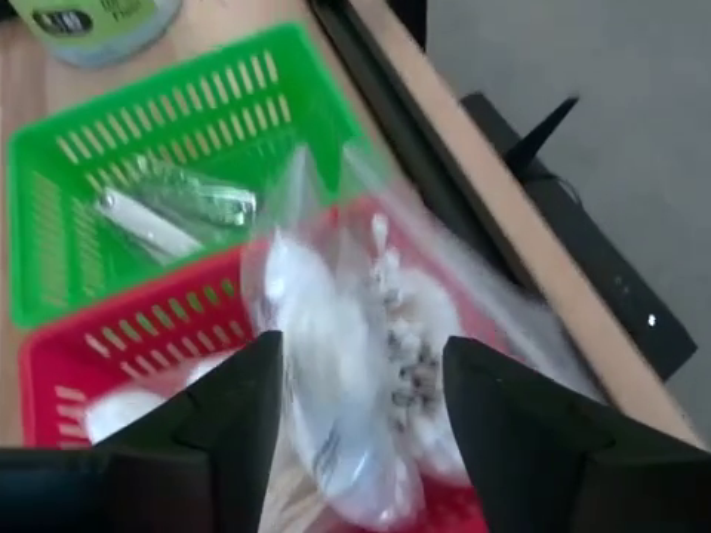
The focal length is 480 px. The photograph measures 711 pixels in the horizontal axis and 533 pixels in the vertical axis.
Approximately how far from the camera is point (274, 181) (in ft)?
0.832

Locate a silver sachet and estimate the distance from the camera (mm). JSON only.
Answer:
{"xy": [175, 203], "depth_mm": 245}

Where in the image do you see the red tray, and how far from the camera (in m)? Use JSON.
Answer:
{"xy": [139, 356], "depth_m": 0.190}

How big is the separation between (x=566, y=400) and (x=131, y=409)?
13.3cm

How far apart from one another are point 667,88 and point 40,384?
1603mm

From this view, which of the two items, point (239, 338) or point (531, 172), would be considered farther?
point (531, 172)

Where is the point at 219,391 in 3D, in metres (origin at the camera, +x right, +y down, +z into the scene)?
(-0.021, 0.019, 0.073)

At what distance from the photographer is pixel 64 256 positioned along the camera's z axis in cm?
21.1

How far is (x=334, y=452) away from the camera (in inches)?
5.31

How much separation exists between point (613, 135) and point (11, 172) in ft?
4.560

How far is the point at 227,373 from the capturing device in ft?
0.263

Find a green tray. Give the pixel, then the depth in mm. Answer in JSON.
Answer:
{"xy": [163, 165], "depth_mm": 251}

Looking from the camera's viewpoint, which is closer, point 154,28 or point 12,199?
point 12,199

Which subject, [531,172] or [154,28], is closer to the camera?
[154,28]

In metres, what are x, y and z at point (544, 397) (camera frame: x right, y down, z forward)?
(0.029, 0.020, 0.076)

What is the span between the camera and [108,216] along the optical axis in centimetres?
24.1

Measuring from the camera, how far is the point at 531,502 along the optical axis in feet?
0.239

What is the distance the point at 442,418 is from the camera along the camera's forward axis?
0.141 m

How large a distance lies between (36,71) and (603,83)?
56.19 inches

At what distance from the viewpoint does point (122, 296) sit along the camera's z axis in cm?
17.0
